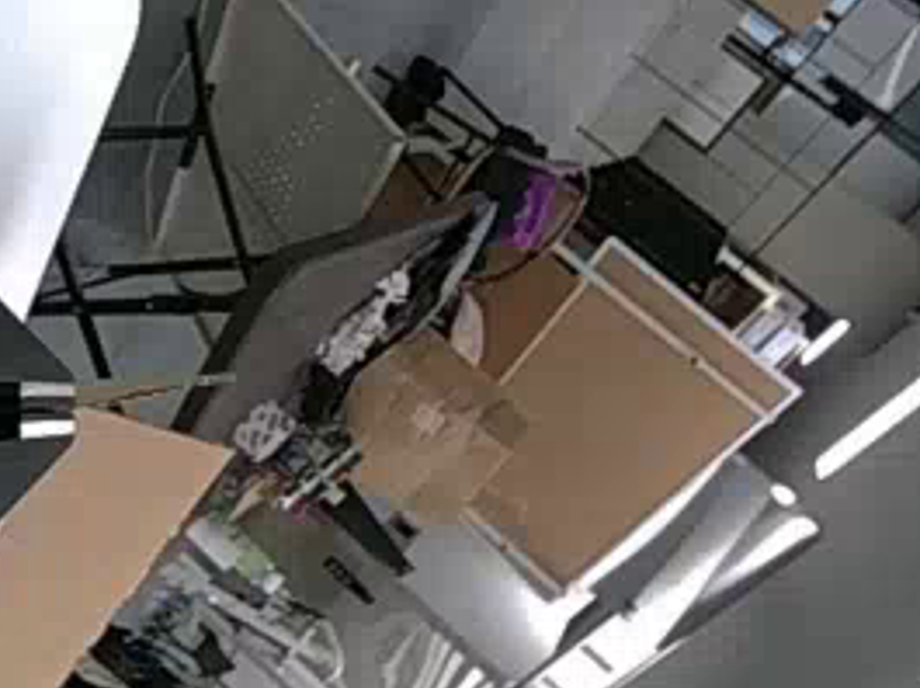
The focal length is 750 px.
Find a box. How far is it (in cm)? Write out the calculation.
Position in the image: (439, 425)
Endpoints: (371, 490), (475, 369)
Size in the image = sqrt((475 - 371)^2 + (490 - 369)^2) = 160 px
Actual size: about 32.9 cm
Depth = focal length * actual size / size in the image = 750 * 32.9 / 160 = 154.2 cm
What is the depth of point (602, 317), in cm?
279.5
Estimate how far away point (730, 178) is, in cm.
606.8
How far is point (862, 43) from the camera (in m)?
5.628
